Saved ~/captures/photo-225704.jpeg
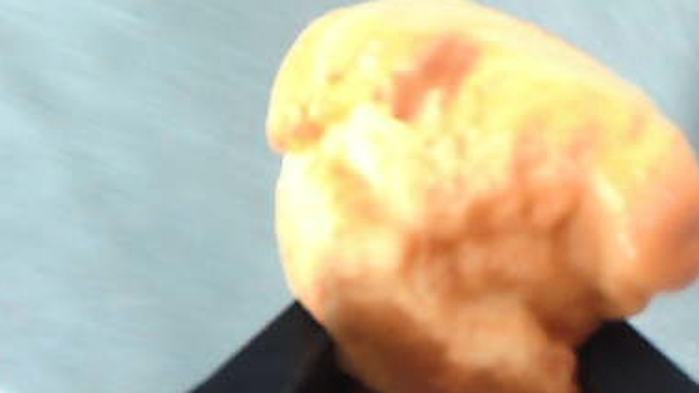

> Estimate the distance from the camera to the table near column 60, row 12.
approximately 330 mm
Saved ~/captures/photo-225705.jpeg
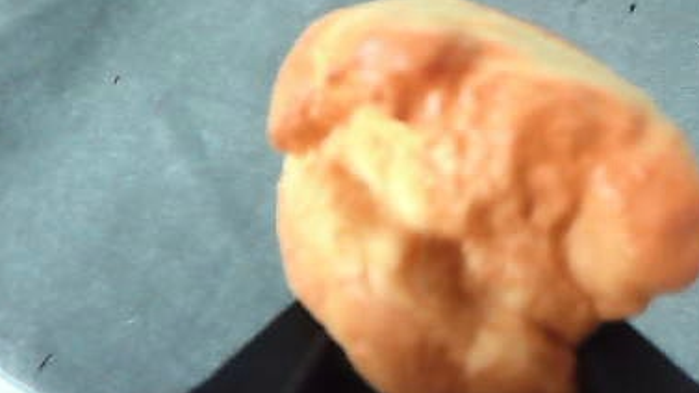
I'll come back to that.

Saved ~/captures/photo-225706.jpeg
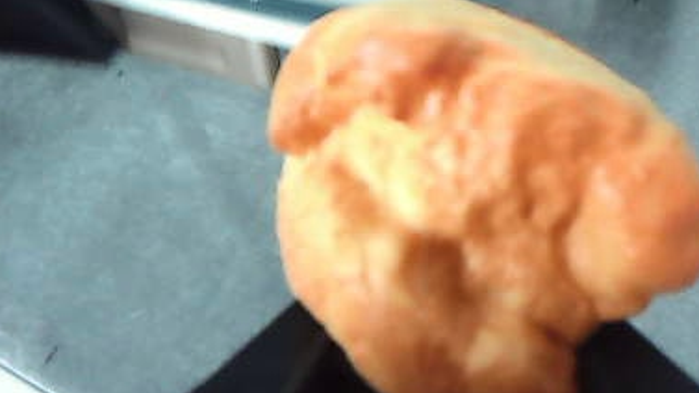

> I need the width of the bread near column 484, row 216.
approximately 46 mm
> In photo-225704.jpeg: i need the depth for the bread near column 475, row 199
approximately 85 mm
